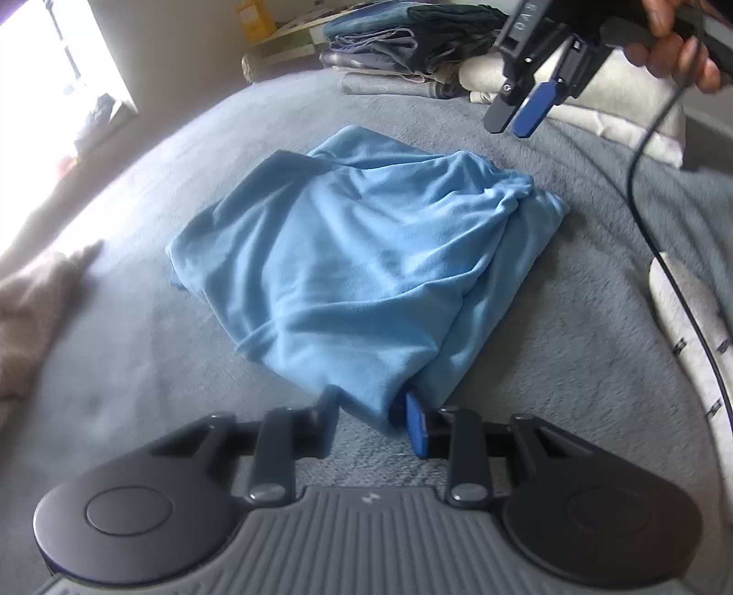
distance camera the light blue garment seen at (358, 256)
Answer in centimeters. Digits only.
20.9
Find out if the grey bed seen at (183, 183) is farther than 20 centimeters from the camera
Yes
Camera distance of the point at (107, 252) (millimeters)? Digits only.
429
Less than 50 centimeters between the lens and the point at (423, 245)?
Yes
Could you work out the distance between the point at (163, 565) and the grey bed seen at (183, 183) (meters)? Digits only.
0.586
